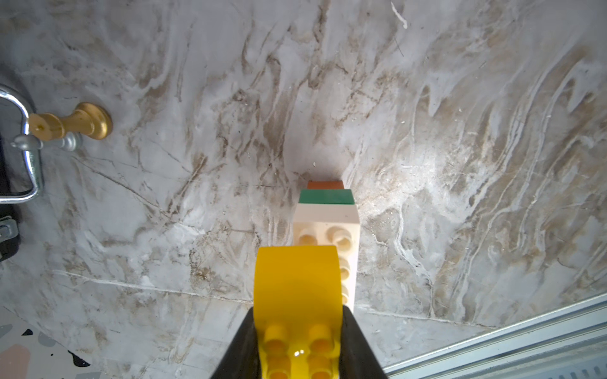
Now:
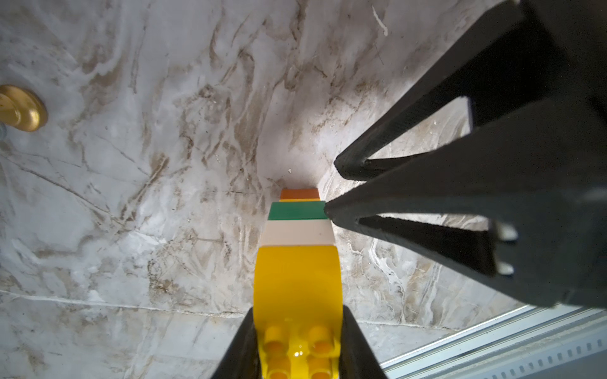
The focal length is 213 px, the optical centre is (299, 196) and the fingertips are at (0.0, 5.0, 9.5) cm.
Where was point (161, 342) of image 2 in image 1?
[200, 325]
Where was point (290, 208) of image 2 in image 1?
[316, 193]
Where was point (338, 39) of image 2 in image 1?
[358, 37]
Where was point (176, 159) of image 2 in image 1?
[213, 158]
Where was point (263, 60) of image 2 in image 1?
[288, 63]
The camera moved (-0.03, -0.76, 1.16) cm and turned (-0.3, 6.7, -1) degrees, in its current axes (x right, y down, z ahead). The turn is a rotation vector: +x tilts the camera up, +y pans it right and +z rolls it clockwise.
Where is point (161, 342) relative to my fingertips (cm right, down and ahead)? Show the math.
In image 1: (200, 325)
Lens distortion: small
With the camera's turn undone = (200, 325) rotated by (0.3, -6.7, 1) degrees = (166, 330)
Shift in y = 330 − 342 = -12 px
Pixels from centre = 330 − 196 = 134 px
Depth = (focal length × move down − pixels from centre × move ahead) / shift = (213 × (-0.76) − 134 × 1.16) / (-12) = (-161.88 − 155.44) / (-12) = -317.32 / (-12) = 26.4 cm
Right of the camera ≈ -17.2 cm
Down from the camera ≈ 16.9 cm
Offset = (right, down, depth) − fingertips = (-17.2, 16.9, 26.4) − (0.0, 5.0, 9.5) = (-17.2, 11.9, 16.9) cm
If I closed now, would that point be between the fingertips? no
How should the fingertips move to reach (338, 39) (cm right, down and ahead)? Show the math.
In image 1: (358, 37)
Lens distortion: small
With the camera's turn undone = (358, 37) rotated by (0.3, -6.7, 1) degrees = (335, 40)
Shift in x = 335 − 338 = -3 px, too small to triangulate
Depth ≈ 14.1 cm
Right of the camera ≈ 2.5 cm
Down from the camera ≈ -9.7 cm
Offset = (right, down, depth) − fingertips = (2.5, -9.7, 14.1) − (0.0, 5.0, 9.5) = (2.5, -14.7, 4.6) cm
If I closed now, would that point be between the fingertips? no
